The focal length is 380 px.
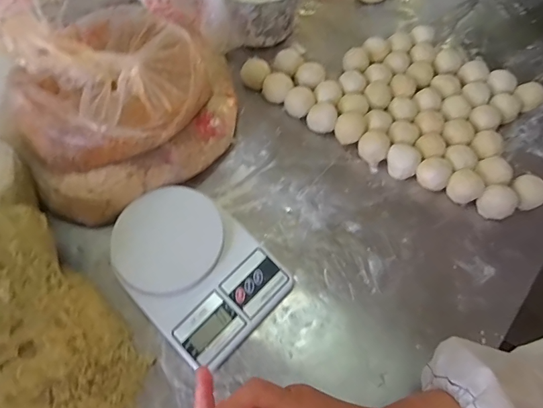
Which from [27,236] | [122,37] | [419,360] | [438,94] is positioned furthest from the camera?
[438,94]

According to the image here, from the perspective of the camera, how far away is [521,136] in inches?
22.56

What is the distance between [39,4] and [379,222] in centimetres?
60.2

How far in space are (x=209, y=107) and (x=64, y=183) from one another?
8.37 inches

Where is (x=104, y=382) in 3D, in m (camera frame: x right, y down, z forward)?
(-0.180, 0.191, 0.409)

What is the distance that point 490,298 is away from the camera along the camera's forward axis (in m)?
0.47

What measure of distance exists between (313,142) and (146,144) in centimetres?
24.9

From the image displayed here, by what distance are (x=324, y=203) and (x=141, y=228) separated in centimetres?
24.4

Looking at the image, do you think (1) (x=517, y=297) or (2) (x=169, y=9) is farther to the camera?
(2) (x=169, y=9)

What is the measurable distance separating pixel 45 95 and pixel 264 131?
291 mm

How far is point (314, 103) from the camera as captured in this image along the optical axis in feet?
1.90

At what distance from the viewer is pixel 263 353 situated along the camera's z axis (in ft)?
1.45

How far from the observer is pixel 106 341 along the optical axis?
0.42 metres

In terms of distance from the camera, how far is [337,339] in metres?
0.45

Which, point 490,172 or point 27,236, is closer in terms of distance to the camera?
point 27,236

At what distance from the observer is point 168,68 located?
446 millimetres

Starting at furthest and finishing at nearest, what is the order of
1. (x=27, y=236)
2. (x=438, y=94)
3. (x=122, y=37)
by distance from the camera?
1. (x=438, y=94)
2. (x=122, y=37)
3. (x=27, y=236)

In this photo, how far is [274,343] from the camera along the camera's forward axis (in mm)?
449

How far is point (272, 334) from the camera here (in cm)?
45.3

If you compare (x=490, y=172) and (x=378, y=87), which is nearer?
(x=490, y=172)

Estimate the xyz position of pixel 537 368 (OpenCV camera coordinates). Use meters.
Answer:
(0.212, 0.131, 0.315)

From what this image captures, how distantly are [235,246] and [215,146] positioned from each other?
0.14 meters

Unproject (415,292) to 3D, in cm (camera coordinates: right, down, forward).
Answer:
(17.5, 10.7, 47.7)
